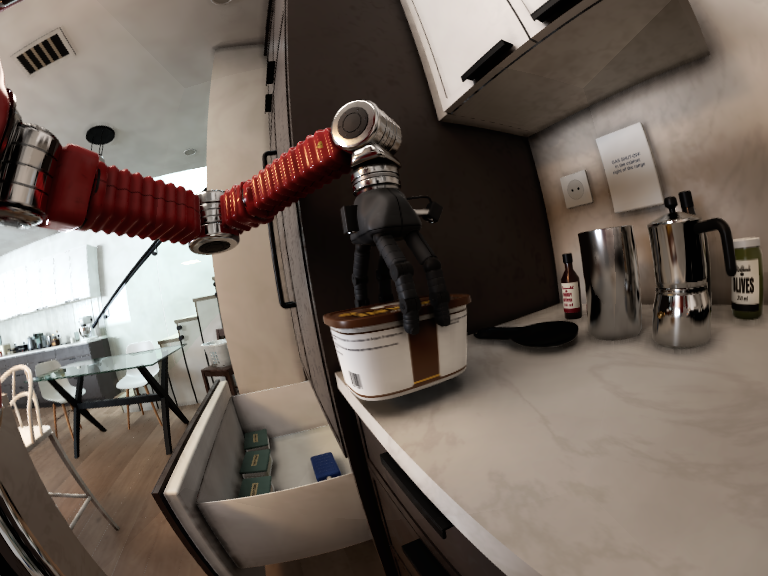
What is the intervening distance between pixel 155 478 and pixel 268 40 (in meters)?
2.857

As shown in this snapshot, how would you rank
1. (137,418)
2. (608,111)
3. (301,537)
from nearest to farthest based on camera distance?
(608,111)
(301,537)
(137,418)

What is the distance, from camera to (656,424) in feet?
0.486

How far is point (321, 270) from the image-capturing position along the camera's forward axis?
0.494m

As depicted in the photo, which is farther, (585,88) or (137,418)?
(137,418)

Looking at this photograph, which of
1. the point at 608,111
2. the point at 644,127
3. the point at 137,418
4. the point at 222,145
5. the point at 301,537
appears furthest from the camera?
the point at 137,418

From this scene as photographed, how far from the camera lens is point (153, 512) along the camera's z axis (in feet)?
3.067

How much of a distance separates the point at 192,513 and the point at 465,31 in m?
1.159

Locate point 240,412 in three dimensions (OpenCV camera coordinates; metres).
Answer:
(-0.680, 0.590, 1.198)

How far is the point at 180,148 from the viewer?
231.3 centimetres

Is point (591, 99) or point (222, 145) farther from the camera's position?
point (222, 145)

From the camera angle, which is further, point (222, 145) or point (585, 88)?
point (222, 145)

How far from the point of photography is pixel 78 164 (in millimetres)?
184

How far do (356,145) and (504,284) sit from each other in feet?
1.566

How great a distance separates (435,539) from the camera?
0.255m

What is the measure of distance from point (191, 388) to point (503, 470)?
3533mm

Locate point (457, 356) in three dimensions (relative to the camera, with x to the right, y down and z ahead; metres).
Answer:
(0.085, 0.080, 0.329)

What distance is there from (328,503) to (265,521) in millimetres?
164

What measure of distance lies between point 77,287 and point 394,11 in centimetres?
504.1

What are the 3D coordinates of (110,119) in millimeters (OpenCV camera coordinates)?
(-2250, -1386, 1382)

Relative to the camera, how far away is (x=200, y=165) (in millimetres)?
2832

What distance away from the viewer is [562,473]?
14.9 cm

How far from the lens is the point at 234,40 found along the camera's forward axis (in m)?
1.249
